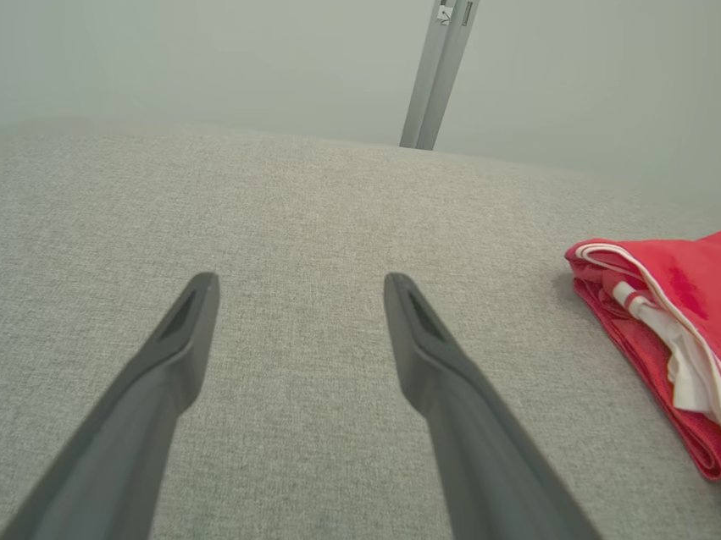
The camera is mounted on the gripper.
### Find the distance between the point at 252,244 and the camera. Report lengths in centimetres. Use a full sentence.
The z-distance from the camera to the point at 252,244 is 26.1 cm.

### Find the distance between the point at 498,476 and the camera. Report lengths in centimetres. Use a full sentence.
The z-distance from the camera to the point at 498,476 is 6.8 cm.

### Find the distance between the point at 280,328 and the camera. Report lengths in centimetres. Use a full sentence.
The z-distance from the camera to the point at 280,328 is 21.5 cm.

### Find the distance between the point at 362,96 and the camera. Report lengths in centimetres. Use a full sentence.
The z-distance from the camera to the point at 362,96 is 72.0 cm.

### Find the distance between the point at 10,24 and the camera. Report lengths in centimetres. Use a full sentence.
The z-distance from the camera to the point at 10,24 is 56.4 cm.

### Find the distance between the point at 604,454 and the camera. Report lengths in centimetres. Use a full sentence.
The z-distance from the camera to the point at 604,454 is 20.3 cm.

